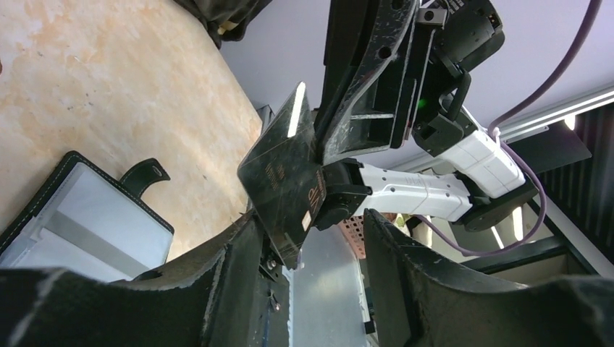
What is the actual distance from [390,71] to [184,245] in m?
0.23

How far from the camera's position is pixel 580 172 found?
3643mm

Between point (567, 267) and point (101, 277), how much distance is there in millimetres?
5286

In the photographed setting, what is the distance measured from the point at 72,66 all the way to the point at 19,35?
0.04m

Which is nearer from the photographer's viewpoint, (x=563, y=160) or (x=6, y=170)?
(x=6, y=170)

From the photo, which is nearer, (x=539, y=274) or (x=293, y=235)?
(x=293, y=235)

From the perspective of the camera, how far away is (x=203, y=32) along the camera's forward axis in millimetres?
516

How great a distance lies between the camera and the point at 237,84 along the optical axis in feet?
1.90

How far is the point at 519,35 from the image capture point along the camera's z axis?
2.040ft

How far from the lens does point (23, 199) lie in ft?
0.58

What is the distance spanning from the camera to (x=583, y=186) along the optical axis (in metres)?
3.70

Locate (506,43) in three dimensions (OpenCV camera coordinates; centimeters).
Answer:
(39.5, -26.6, 62.9)

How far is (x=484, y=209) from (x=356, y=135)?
0.37m

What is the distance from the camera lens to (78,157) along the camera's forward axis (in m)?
0.21

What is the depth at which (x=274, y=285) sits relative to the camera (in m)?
0.41

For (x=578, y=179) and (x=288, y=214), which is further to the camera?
(x=578, y=179)

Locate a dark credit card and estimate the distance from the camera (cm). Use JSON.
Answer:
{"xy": [282, 181], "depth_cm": 13.7}

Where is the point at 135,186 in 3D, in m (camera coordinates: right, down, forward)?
(-0.144, 0.010, 0.253)
